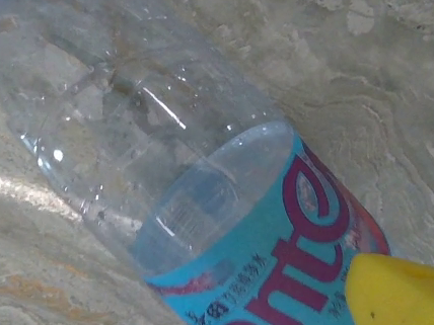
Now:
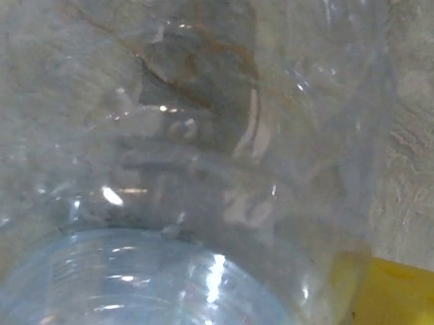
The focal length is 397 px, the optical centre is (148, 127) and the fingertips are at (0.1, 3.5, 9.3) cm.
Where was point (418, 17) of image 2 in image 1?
[266, 24]
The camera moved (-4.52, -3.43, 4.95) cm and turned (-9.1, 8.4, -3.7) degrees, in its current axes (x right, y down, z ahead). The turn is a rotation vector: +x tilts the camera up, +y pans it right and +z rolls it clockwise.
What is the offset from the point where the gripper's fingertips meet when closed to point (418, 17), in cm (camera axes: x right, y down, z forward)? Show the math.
In image 1: (266, 24)
Lens distortion: small
Corrected for the turn = (266, 24) rotated by (9.1, -8.4, 3.7) degrees = (218, -36)
Disparity in x = 218 - 418 = -200 px
Pixels from centre = 218 - 148 = 70 px
Depth = (focal length · move right - pixels from centre · move ahead) / disparity = (397 · (-4.52) - 70 · 4.95) / (-200) = (-1794.44 - 346.5) / (-200) = -2140.94 / (-200) = 10.7 cm
Right of the camera = (x - centre x) · depth / focal length = (418 - 148) · 10.7 / 397 = 7.3 cm
Down from the camera = (y - centre y) · depth / focal length = (17 - 127) · 10.7 / 397 = -3.0 cm
Offset = (right, down, depth) - fingertips = (7.3, -3.0, 10.7) - (0.1, 3.5, 9.3) = (7.2, -6.5, 1.4) cm
Is that point where the fingertips would close? no
